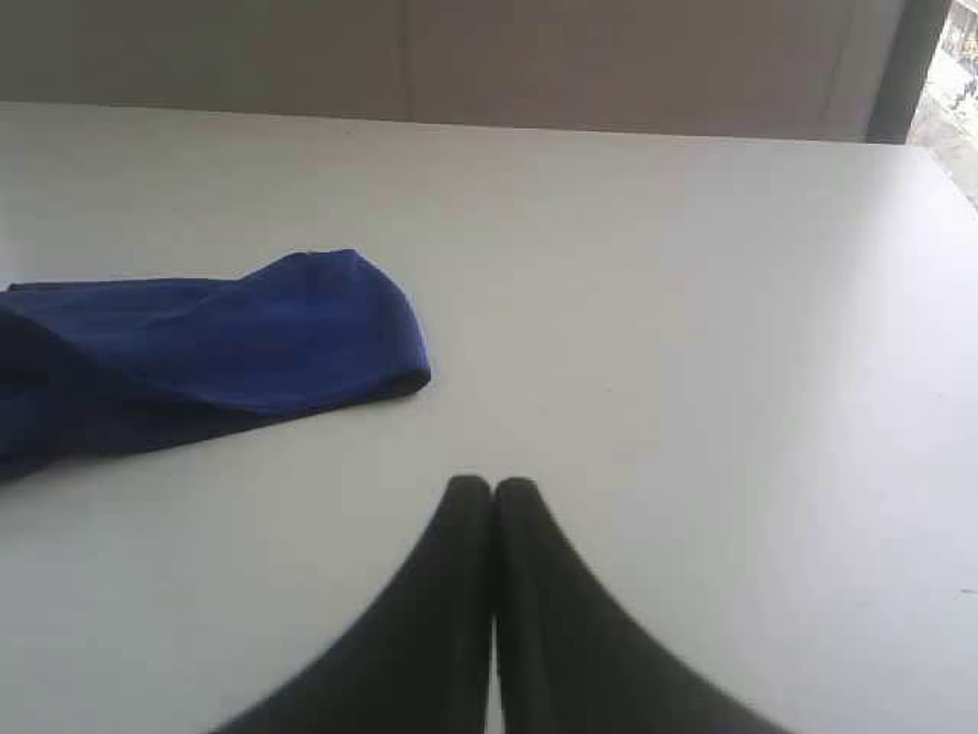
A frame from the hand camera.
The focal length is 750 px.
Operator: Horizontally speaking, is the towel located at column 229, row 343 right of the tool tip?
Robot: No.
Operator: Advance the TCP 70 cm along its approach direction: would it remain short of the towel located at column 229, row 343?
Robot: No.
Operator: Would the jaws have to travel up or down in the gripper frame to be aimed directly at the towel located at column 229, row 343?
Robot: Down.
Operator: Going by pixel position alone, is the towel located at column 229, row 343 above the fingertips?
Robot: Yes.
